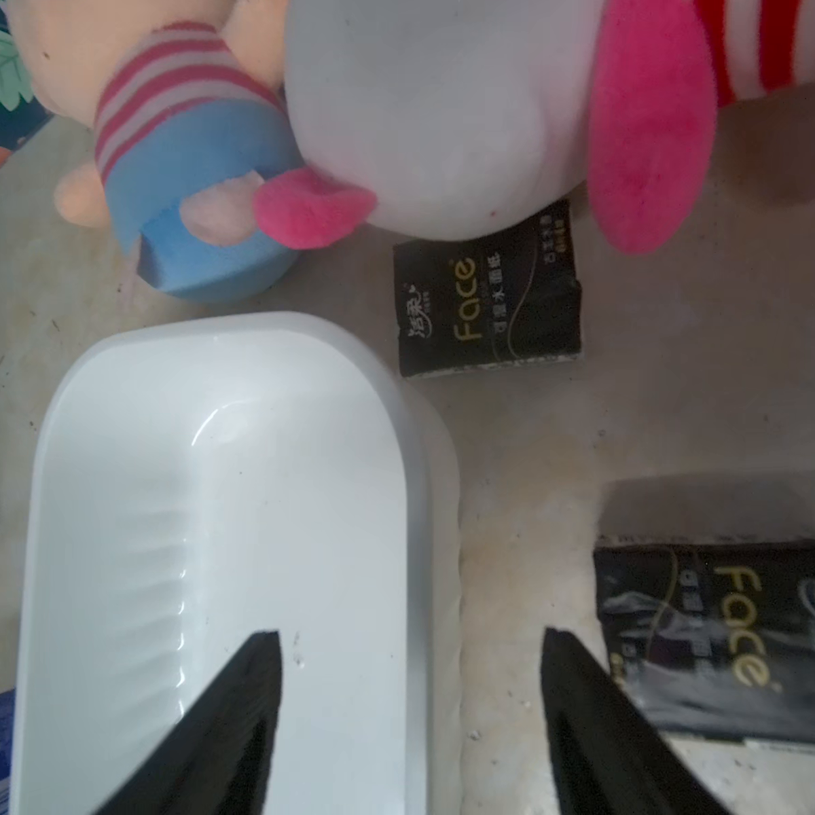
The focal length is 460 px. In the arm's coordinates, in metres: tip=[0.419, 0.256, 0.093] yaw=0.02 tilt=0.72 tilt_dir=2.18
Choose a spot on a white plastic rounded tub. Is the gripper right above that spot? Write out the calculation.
White plastic rounded tub: pixel (247, 471)
Where the gripper would land: (419, 637)
Error right in the picture ≈ -0.111 m
Error up in the picture ≈ 0.033 m
Picture right, in the arm's axes = (cos(yaw), sin(yaw)) = (cos(0.02), sin(0.02)) = (1.000, 0.020)
Picture up, in the arm's axes = (-sin(yaw), cos(yaw)) = (-0.020, 1.000)
Move = error right × picture right + error up × picture up = -0.111 × (1.000, 0.020) + 0.033 × (-0.020, 1.000) = (-0.112, 0.031) m
New position = tip + move = (0.419, 0.256) + (-0.112, 0.031) = (0.307, 0.287) m
Distance to move = √((-0.112)² + 0.031²) = 0.116 m
Lined up (within 0.02 m)? 0.116 ≥ 0.02, so no
